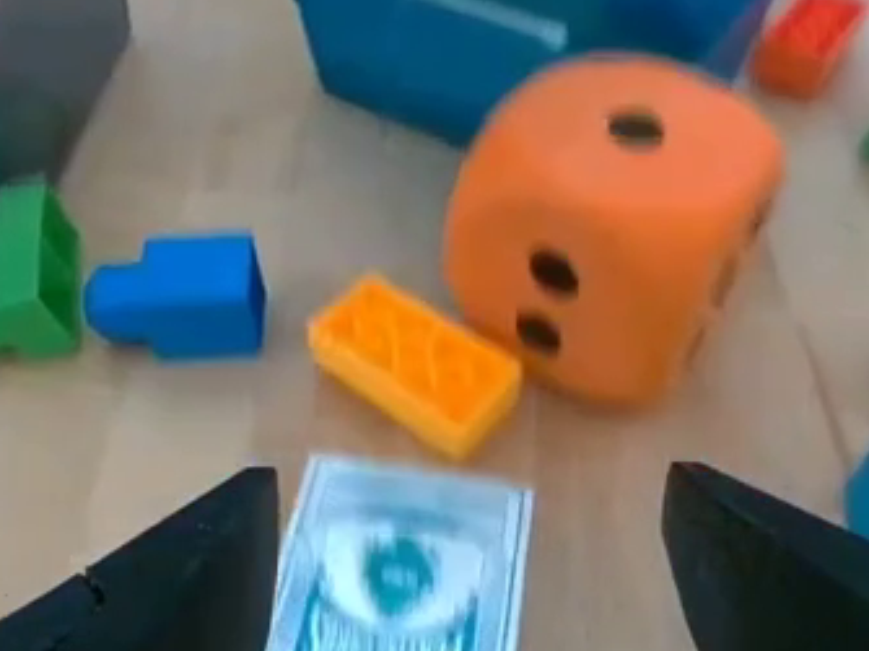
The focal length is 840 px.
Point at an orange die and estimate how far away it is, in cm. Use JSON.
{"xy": [626, 156], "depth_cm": 23.1}
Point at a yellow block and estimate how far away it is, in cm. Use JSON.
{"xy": [413, 361], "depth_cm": 26.5}
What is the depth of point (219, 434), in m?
0.276
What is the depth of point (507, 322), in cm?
26.5
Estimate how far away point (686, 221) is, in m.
0.217
